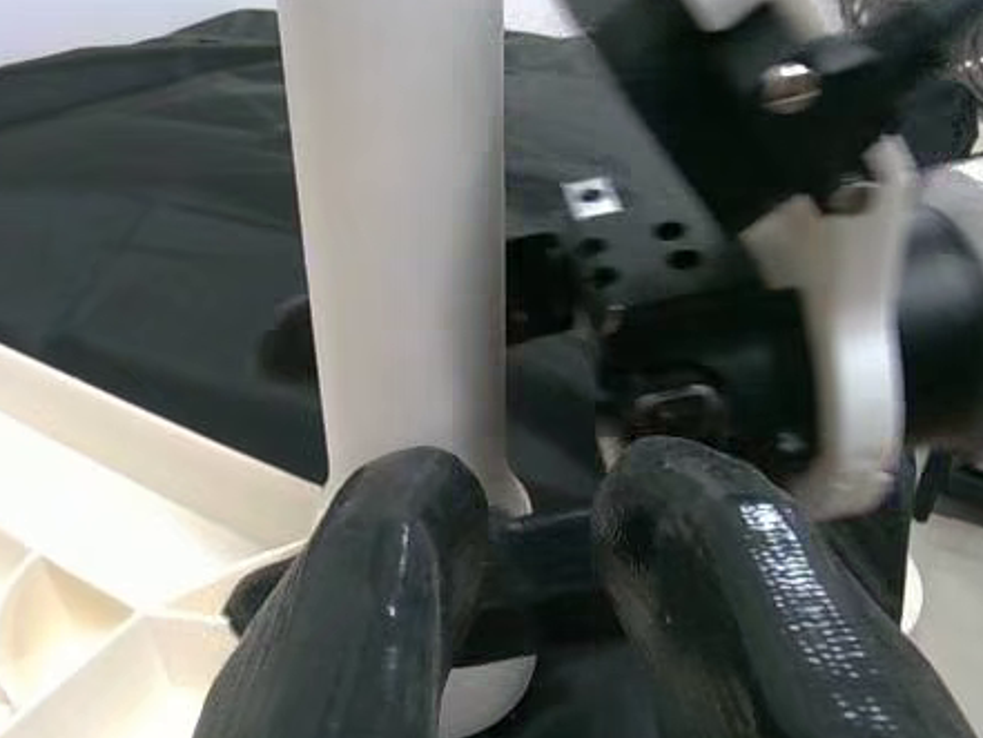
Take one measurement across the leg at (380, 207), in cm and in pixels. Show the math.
True span ≈ 3.3 cm
Endpoints: (302, 211), (503, 202)
Span in pixels = √((503 − 302)² + (211 − 202)²) = 201 px
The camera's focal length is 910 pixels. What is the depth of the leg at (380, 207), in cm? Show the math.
Depth = focal length × true span ÷ span in pixels = 910 × 3.3 ÷ 201 = 14.9 cm
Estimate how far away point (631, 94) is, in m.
0.132
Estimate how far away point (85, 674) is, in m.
0.180
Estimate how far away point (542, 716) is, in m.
0.191
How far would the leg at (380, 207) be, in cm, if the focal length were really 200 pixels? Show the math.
Depth = focal length × true span ÷ span in pixels = 200 × 3.3 ÷ 201 = 3.3 cm
